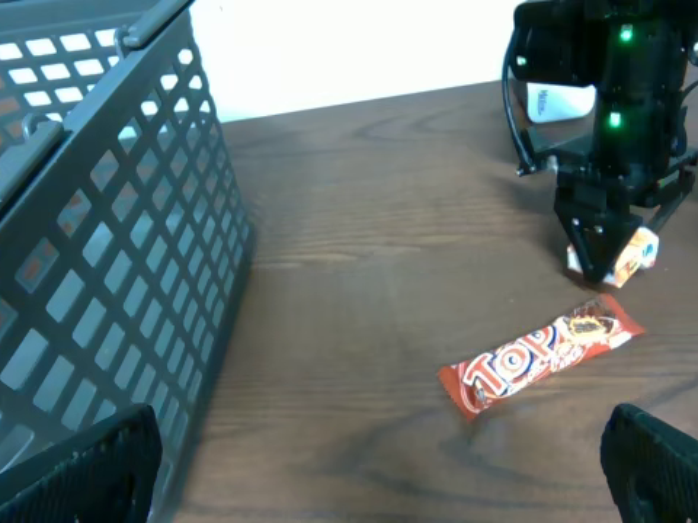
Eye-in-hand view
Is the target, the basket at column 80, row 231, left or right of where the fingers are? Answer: Left.
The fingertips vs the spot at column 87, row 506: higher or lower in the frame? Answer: Higher.
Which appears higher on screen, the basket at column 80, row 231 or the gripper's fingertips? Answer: The basket at column 80, row 231.
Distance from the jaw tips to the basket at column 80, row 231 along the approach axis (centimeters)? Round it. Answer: 15 centimeters.
